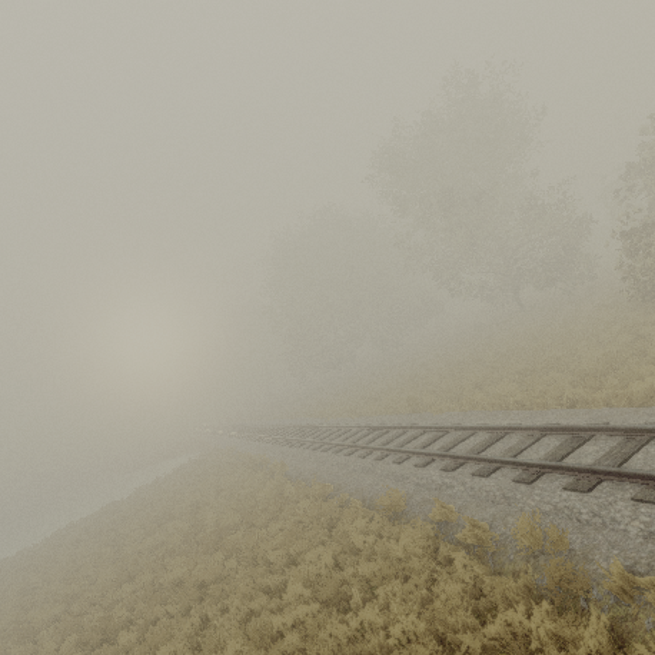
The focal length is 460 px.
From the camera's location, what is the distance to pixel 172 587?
43.4ft

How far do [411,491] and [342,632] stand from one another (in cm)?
471

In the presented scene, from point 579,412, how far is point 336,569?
7068mm

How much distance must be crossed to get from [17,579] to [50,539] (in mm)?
7760

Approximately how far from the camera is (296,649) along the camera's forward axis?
760 centimetres

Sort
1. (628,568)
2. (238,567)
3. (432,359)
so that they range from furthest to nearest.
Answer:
(432,359)
(238,567)
(628,568)

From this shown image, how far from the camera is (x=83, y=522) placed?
3153cm

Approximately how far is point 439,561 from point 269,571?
194 inches

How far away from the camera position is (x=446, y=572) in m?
8.28

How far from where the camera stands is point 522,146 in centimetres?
3160

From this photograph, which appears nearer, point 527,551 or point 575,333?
point 527,551

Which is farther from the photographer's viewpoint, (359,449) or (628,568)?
(359,449)

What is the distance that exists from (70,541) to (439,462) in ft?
84.1

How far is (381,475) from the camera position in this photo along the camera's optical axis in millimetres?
13429

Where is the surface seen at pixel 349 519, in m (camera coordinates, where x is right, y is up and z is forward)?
(0.55, -4.89, 11.42)

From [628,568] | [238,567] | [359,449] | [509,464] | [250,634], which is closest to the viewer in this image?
[628,568]

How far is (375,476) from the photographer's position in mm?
13631

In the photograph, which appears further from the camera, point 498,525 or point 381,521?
point 381,521

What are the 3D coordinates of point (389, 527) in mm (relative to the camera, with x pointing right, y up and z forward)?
(1408, -4584, 10349)

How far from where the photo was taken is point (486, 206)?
29.4 meters
